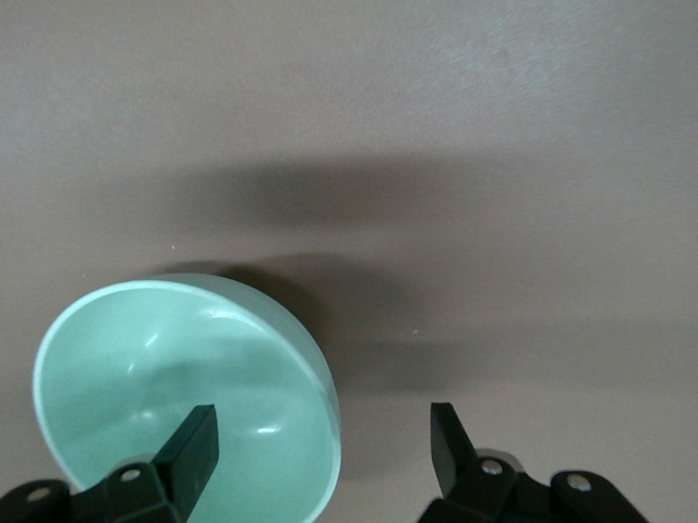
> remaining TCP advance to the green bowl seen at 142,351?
0.052 m forward.
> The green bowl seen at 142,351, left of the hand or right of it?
left
